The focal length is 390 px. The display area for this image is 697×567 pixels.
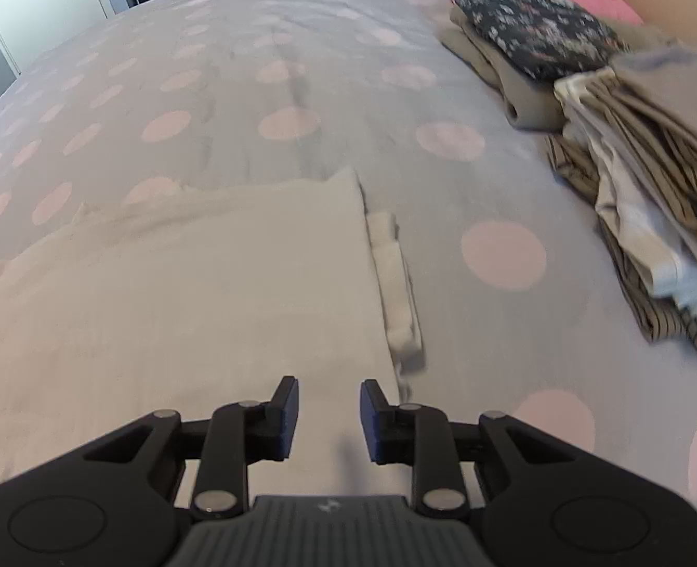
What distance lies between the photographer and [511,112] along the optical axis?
0.402 meters

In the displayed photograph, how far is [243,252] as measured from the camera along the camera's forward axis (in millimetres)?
324

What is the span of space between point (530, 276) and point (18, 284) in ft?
1.707

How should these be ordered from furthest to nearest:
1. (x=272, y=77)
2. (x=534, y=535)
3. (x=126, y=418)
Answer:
1. (x=272, y=77)
2. (x=126, y=418)
3. (x=534, y=535)

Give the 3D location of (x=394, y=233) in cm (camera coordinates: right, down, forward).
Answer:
(3.9, -4.2, 32.3)

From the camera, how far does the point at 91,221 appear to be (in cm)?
36.2

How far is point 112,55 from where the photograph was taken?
73.3cm

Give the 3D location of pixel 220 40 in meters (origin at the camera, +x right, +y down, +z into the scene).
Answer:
(-0.249, -0.484, 0.637)

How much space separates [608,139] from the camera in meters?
0.272

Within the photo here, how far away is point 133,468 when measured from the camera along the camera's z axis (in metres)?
0.058

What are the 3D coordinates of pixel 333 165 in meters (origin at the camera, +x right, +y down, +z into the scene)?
(-0.015, -0.118, 0.377)

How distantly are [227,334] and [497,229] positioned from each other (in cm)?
23.8

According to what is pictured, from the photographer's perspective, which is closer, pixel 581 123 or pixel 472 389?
pixel 472 389

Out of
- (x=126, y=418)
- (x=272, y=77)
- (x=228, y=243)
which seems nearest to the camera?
(x=126, y=418)

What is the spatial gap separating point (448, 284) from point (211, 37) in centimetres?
72.3

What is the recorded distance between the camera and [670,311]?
242 mm

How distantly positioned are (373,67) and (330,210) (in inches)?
11.50

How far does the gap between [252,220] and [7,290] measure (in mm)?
314

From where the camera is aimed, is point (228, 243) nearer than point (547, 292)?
No

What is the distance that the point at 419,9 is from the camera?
2.118 feet

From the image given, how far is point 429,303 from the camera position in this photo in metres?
0.284

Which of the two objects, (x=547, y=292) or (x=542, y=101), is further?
(x=542, y=101)

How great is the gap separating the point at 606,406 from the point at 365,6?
2.673 ft
